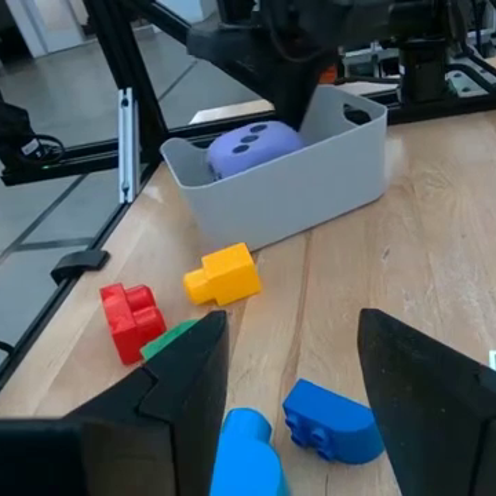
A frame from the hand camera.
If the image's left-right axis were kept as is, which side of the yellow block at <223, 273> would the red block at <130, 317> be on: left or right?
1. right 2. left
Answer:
2
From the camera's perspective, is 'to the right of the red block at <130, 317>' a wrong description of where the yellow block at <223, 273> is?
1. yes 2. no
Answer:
2
